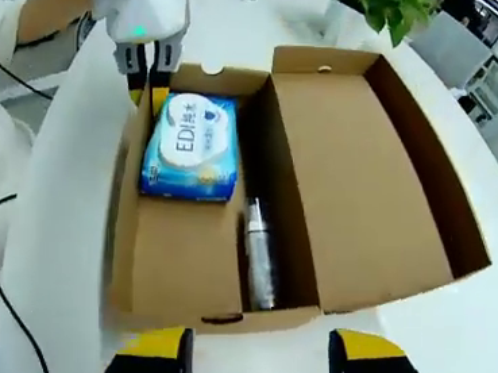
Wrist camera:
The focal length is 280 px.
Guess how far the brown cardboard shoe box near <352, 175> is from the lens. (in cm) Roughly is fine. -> approx. 26 centimeters
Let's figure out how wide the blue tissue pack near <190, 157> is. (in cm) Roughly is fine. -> approx. 10 centimeters
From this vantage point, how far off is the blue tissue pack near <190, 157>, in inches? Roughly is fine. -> approx. 11 inches
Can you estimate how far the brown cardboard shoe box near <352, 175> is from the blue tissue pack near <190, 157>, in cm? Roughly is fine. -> approx. 16 centimeters
